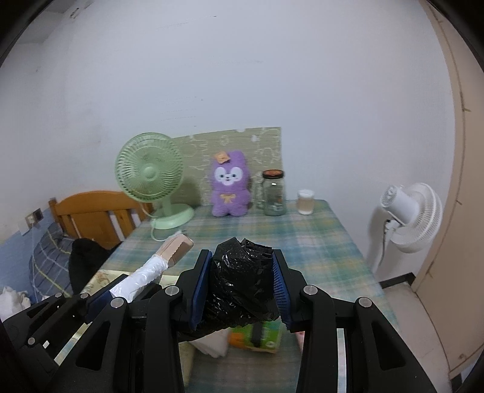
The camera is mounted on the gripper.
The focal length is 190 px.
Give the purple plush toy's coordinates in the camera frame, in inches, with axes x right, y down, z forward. (-1.3, -2.3, 23.6)
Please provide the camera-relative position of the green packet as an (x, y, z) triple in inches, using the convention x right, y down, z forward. (1.3, 7.4, 8.9)
